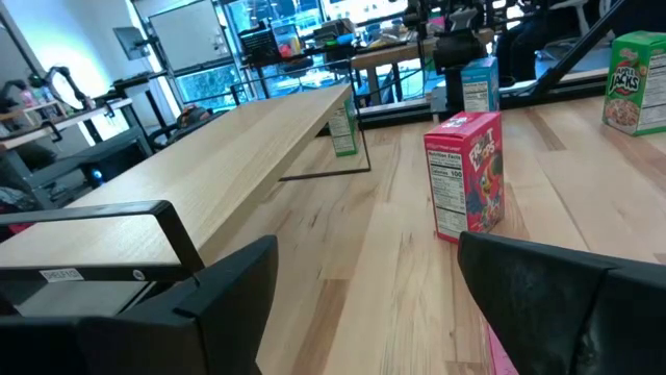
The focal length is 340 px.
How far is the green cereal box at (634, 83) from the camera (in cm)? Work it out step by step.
Physical span ≈ 13.5 cm
Edges: (634, 32), (634, 134)
Apparent span = 134 − 32 = 102 px
Depth = focal length × physical span / apparent span = 340 × 13.5 / 102 = 45.0 cm
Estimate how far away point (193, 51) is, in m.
3.759
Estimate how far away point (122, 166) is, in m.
3.054
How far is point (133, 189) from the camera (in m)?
0.298
